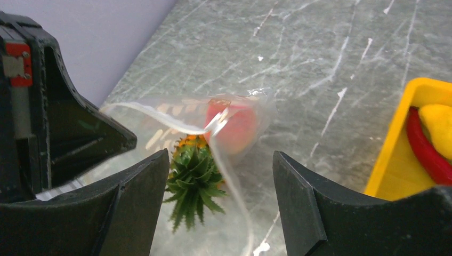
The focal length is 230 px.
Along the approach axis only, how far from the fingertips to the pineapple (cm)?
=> 5.1
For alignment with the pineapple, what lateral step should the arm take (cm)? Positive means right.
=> -3.7
